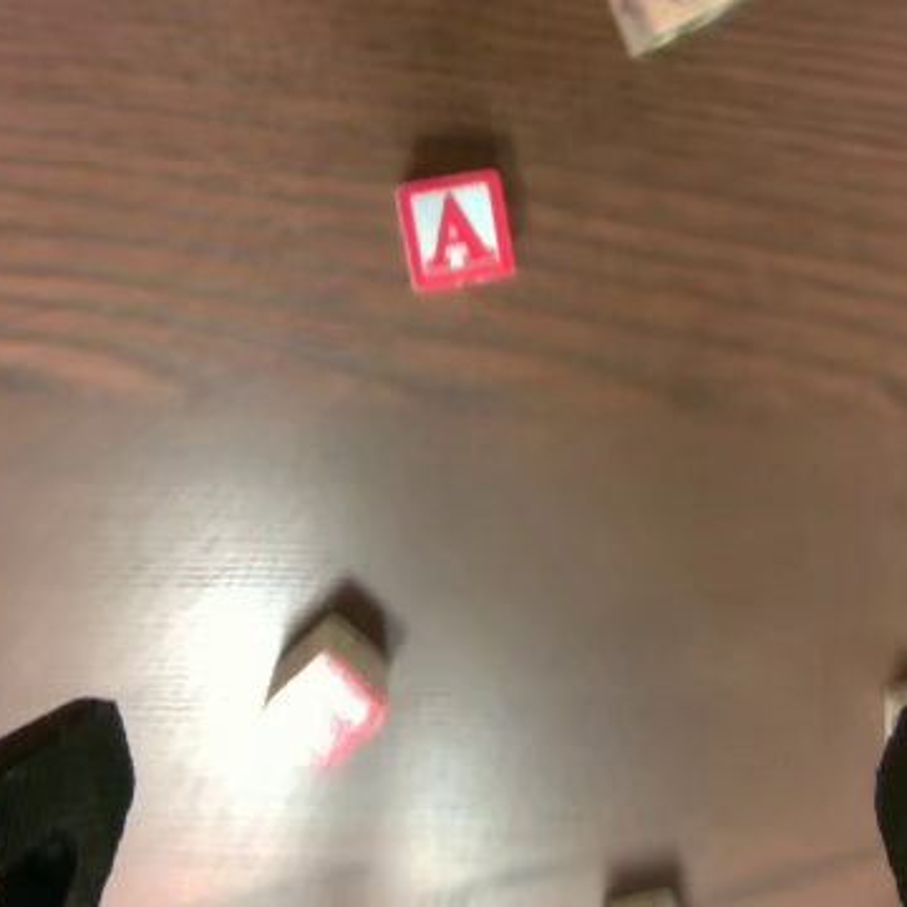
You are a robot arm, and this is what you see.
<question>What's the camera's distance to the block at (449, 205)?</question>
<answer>23.0 cm.</answer>
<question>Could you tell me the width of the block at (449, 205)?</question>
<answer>3.0 cm.</answer>
